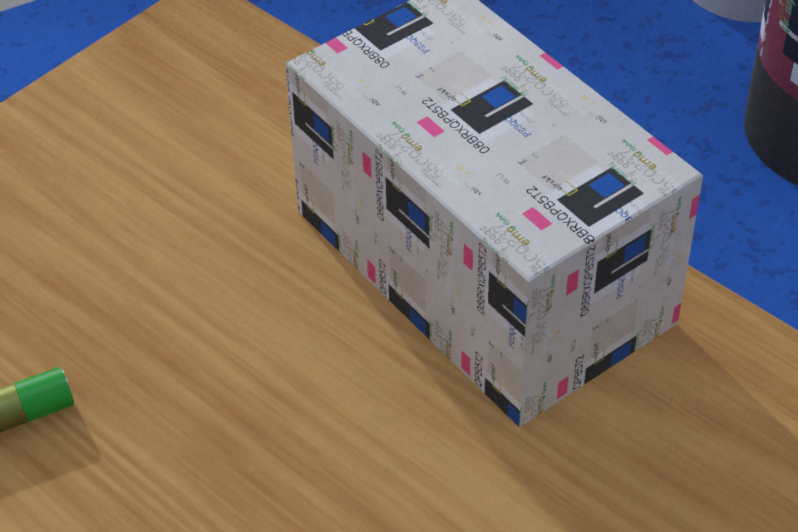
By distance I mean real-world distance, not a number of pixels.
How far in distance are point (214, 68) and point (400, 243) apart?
0.528 ft

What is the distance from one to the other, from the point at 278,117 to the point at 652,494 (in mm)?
226

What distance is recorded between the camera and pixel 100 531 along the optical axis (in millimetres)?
541

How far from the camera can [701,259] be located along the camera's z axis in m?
0.617

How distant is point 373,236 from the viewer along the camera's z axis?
1.932ft

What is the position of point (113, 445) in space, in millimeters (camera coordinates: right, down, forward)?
(-97, 61, 564)

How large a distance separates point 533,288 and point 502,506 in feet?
0.257

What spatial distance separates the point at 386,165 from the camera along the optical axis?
552 mm

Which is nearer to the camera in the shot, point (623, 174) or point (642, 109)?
point (623, 174)

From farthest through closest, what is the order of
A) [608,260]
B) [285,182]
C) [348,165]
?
[285,182] > [348,165] > [608,260]

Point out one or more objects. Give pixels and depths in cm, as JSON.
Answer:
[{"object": "box", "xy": [491, 198], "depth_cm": 53.3}]

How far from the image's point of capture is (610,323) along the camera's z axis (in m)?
0.562

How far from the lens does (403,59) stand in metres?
0.579

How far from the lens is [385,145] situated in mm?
551

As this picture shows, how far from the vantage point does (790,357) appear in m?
0.585

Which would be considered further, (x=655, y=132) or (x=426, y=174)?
(x=655, y=132)

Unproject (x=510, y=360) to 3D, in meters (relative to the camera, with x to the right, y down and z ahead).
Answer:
(0.037, 0.031, 0.546)

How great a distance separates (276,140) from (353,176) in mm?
93
